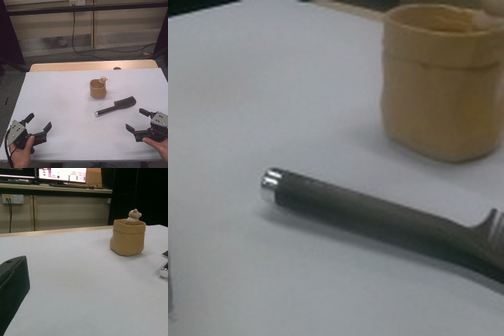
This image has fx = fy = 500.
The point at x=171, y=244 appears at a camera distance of 9.6 in.
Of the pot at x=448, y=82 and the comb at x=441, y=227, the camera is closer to the comb.
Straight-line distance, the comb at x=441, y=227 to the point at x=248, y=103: 8.3 in.
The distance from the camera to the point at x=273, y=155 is 12.3 in.
